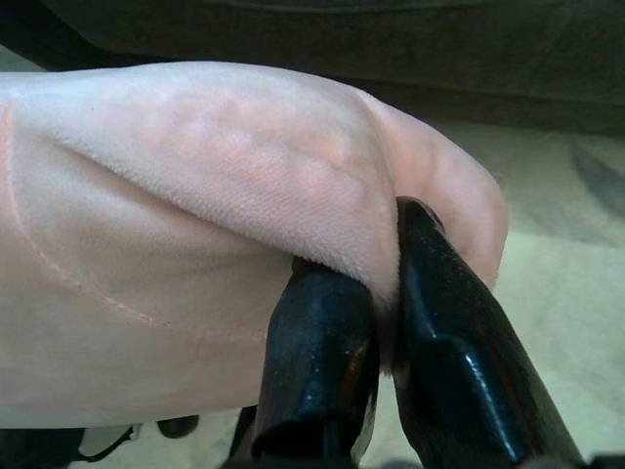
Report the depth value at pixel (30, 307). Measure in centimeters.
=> around 9.5 centimeters
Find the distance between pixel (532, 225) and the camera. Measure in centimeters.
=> around 61.3 centimeters
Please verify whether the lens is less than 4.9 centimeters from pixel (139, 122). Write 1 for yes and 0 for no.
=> 0
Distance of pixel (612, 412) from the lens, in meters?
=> around 0.522 meters
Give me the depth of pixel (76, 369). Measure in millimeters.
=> around 112 millimeters
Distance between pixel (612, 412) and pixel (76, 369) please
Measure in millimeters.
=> around 655 millimeters
